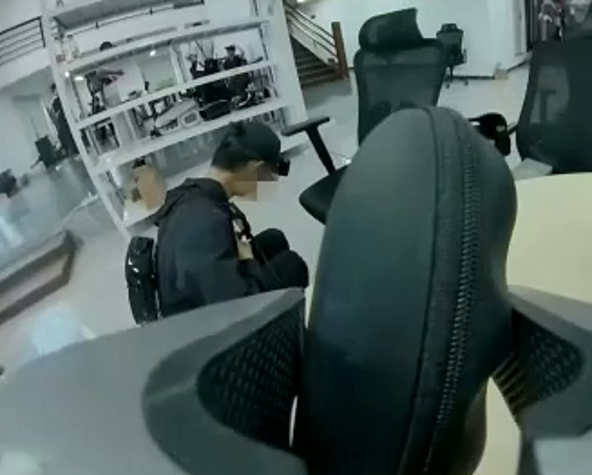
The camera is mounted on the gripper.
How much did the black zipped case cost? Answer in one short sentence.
I can't tell its price from the photo.
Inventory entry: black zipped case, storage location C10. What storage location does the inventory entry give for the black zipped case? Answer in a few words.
Location C10
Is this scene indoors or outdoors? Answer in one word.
Indoors
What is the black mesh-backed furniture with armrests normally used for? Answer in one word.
Sitting
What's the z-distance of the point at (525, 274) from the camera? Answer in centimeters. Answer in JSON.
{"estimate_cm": 29.5}
